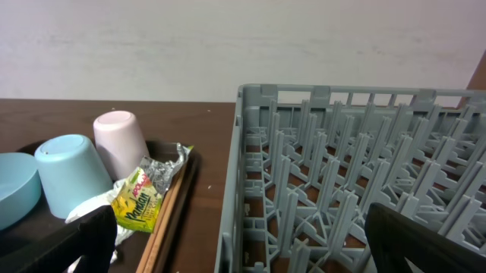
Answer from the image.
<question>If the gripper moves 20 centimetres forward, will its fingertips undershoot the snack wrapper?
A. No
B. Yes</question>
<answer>A.</answer>
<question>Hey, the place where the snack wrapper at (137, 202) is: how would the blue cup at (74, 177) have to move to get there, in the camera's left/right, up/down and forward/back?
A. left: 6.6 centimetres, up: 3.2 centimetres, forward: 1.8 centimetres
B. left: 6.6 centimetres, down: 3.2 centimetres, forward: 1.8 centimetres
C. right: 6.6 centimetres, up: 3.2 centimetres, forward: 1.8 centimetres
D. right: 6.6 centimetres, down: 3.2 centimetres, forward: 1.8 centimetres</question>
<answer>D.</answer>
